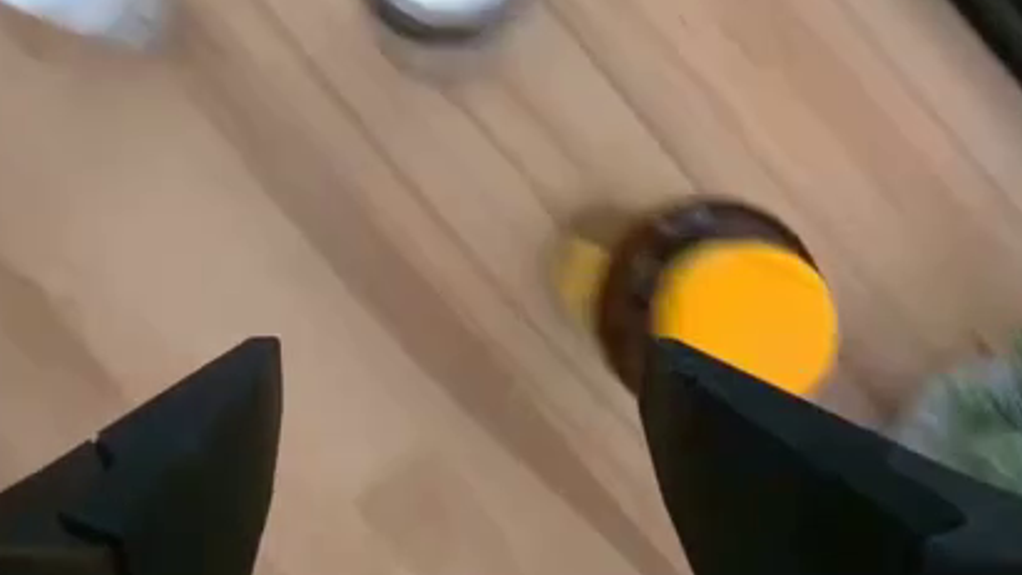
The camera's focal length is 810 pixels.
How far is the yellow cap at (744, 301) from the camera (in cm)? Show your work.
True size ≈ 4.8 cm
Edges: (670, 269), (836, 341)
Size in the image = √((836 − 670)² + (341 − 269)²) = 181 px
Depth = focal length × true size ÷ size in the image = 810 × 4.8 ÷ 181 = 21.5 cm
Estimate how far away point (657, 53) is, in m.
0.352
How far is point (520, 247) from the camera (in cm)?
35.9
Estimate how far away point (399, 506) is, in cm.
36.8
